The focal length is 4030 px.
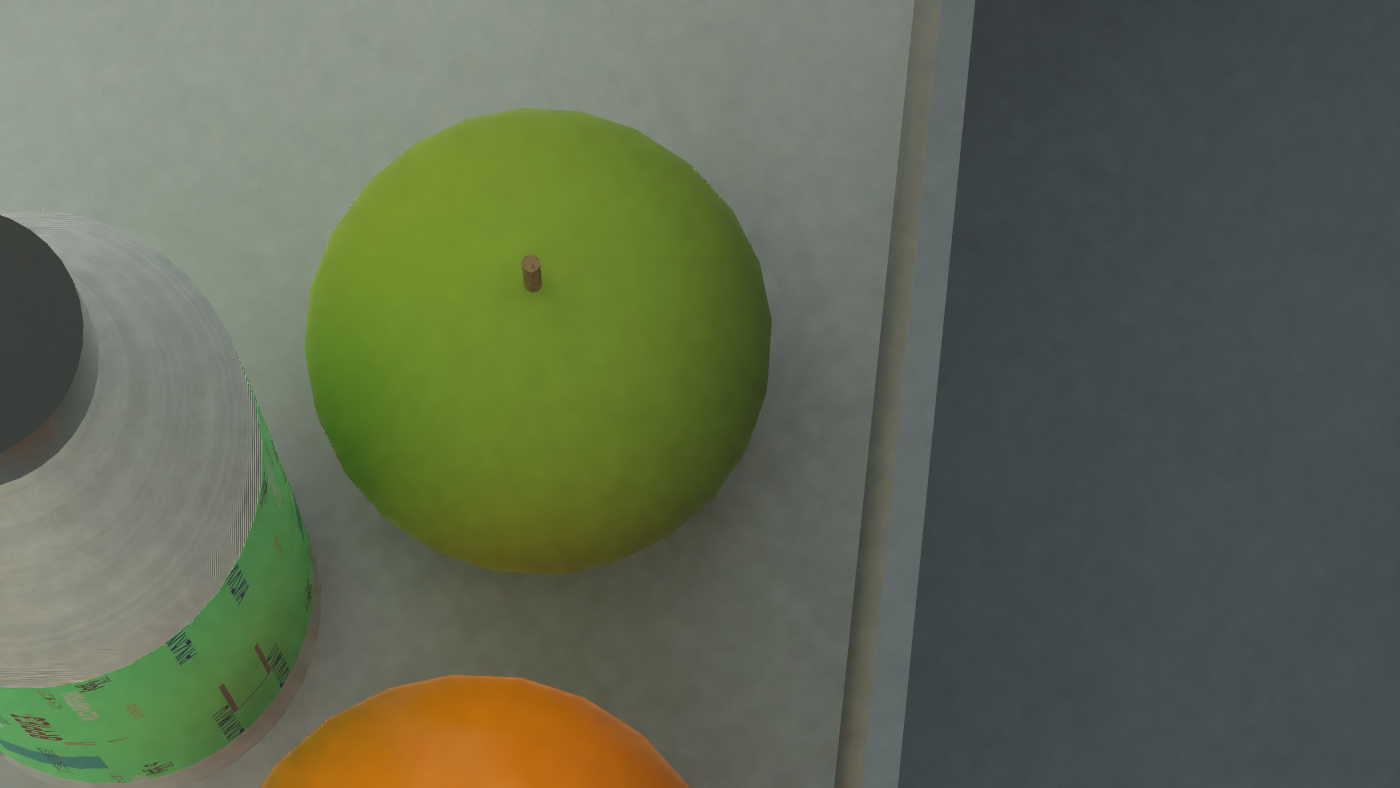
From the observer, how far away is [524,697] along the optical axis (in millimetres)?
552

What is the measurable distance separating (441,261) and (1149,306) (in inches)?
4.73

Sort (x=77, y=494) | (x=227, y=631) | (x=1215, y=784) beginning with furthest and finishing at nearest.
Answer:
(x=1215, y=784) > (x=227, y=631) > (x=77, y=494)

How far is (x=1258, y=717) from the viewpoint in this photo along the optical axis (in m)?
0.601

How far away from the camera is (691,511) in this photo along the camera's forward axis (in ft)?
1.901

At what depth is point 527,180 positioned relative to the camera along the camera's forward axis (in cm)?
56.1

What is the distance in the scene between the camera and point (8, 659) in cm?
49.2

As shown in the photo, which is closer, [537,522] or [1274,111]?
[537,522]

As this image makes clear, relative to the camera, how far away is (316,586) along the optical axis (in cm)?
59.9

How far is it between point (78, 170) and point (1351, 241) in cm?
19.6

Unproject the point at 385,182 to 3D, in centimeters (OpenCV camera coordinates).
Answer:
(-4.5, -3.0, 57.2)

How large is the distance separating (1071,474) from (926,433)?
0.123m

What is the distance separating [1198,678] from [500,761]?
0.120m

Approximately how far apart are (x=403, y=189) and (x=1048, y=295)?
0.108 meters

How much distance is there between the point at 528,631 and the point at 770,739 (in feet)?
0.131

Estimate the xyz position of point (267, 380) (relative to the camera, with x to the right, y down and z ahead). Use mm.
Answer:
(-66, -2, 615)

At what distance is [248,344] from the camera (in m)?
0.616

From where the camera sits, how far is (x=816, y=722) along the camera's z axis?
0.603 metres

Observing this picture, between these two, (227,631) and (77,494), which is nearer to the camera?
(77,494)

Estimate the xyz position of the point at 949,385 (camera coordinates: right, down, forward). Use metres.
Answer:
(0.038, -0.001, 0.613)

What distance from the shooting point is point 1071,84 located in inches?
24.61

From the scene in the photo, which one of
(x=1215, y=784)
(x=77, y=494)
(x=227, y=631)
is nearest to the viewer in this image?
(x=77, y=494)
